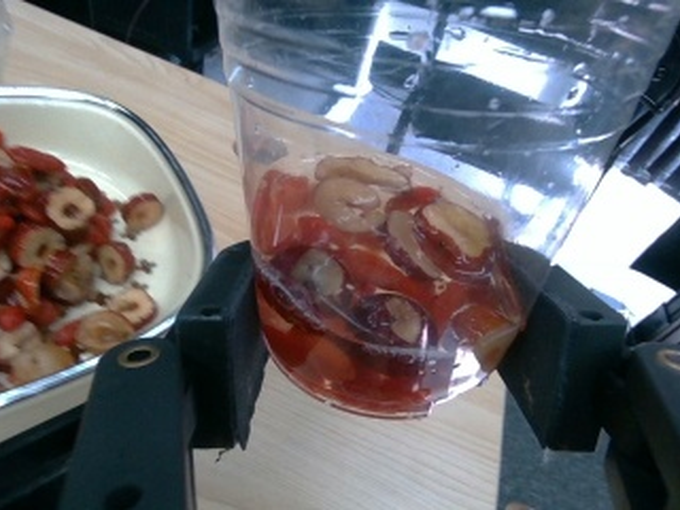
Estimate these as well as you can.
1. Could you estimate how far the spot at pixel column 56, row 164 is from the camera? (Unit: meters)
0.164
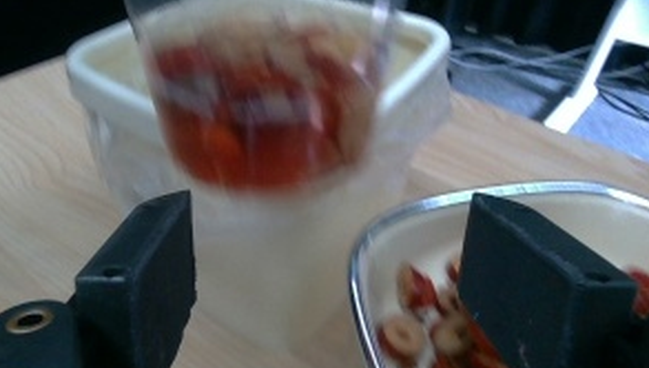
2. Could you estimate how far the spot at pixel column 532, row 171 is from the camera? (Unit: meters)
0.434
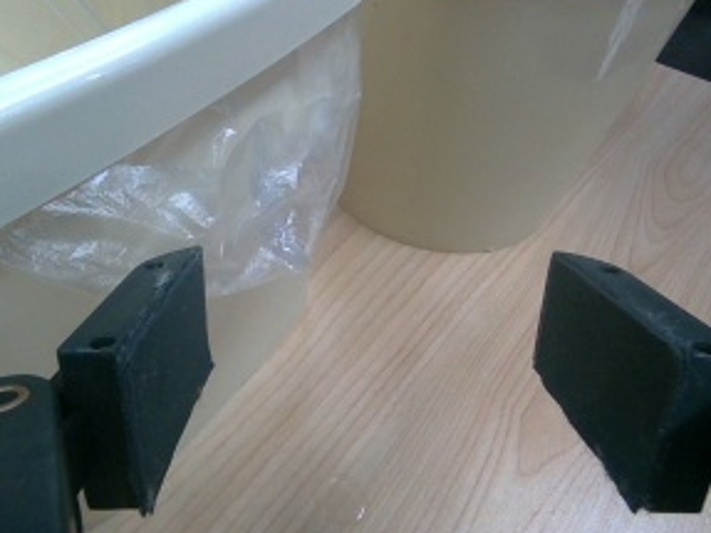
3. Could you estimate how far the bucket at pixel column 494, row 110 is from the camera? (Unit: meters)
0.204
